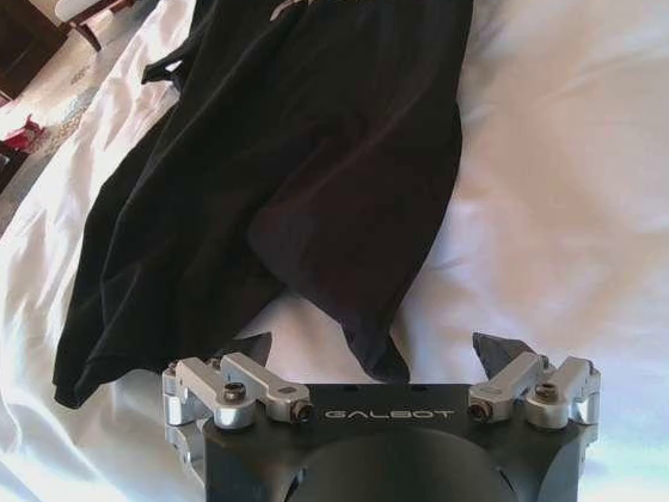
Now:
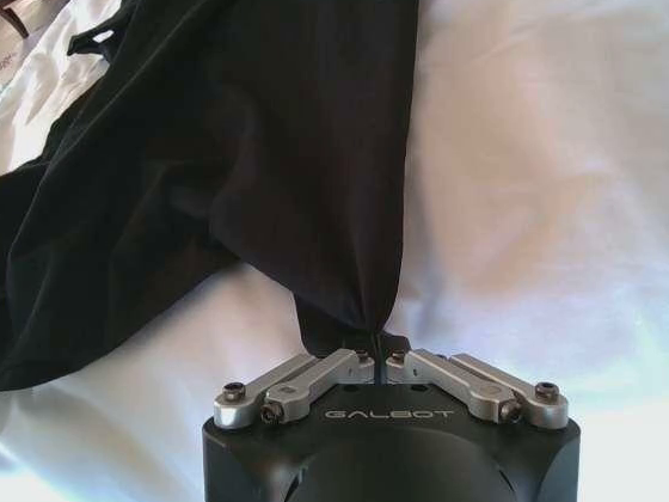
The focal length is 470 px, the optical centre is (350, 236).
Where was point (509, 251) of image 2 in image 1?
[578, 308]
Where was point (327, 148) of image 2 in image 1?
[391, 191]
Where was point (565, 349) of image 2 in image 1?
[639, 418]
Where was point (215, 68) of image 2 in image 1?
[280, 103]
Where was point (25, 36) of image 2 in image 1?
[98, 49]
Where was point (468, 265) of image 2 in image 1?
[535, 320]
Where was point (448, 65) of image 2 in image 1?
[513, 103]
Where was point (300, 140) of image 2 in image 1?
[363, 181]
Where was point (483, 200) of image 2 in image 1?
[550, 251]
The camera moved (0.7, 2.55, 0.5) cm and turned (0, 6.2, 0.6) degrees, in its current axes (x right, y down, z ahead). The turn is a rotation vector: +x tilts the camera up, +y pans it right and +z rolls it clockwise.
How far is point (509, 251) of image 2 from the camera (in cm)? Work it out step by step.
Same point in image 1: (578, 308)
Lens distortion: small
Corrected for the turn = (578, 308) rotated by (0, -6.2, -0.6) degrees = (519, 303)
Shift in y = 303 - 251 = 52 px
Pixels from centre = 303 - 236 = 67 px
Depth = (focal length * move down - pixels from centre * move ahead) / shift = (470 * 2.55 - 67 * 0.5) / 52 = (1198.5 - 33.5) / 52 = 1165 / 52 = 22.4 cm
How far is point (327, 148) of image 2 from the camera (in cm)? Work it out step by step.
Same point in image 1: (391, 191)
Lens distortion: small
Corrected for the turn = (391, 191) rotated by (0, -6.2, -0.6) degrees = (340, 191)
Shift in y = 191 - 148 = 43 px
Pixels from centre = 191 - 236 = -45 px
Depth = (focal length * move down - pixels from centre * move ahead) / shift = (470 * 2.55 - (-45) * 0.5) / 43 = (1198.5 - (-22.5)) / 43 = 1221 / 43 = 28.4 cm
